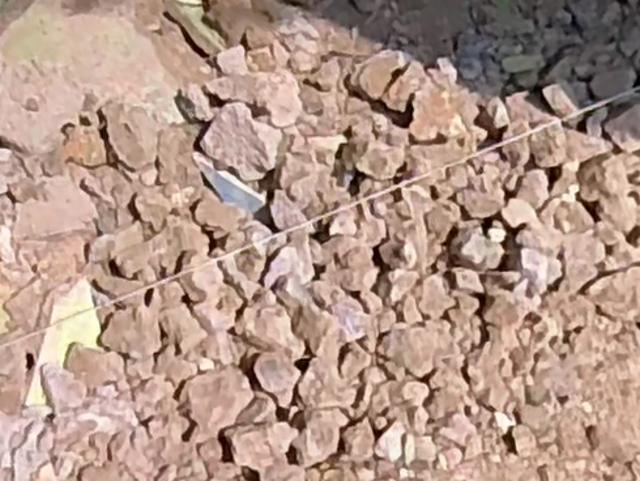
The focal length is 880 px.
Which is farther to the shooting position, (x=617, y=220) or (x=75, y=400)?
(x=617, y=220)

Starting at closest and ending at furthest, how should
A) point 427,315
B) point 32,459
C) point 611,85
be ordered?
point 32,459 < point 427,315 < point 611,85

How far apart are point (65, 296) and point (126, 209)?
0.327 feet

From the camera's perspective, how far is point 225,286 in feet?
2.05

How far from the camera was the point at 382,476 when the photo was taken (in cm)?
57.8

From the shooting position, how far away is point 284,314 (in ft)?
2.00

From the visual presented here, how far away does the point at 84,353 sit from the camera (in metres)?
0.59

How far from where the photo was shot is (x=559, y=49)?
0.77m

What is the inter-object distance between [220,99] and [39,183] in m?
0.15

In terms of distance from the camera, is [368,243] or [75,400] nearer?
[75,400]

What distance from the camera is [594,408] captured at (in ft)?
2.00

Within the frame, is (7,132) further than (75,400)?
Yes

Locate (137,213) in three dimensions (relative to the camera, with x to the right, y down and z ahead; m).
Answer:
(-0.135, -0.020, 0.644)

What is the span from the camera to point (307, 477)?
575mm

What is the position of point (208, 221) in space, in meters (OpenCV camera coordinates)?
(-0.084, -0.014, 0.656)

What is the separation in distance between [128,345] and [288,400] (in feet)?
0.38

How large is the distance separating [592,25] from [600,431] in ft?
1.17

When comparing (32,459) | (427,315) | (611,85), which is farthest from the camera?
(611,85)

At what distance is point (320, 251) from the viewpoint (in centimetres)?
64.3

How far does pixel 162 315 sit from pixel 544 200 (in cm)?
29.8

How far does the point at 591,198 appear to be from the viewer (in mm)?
681

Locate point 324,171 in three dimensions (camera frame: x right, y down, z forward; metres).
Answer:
(0.003, -0.054, 0.688)

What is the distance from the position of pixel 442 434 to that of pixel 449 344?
0.07 meters
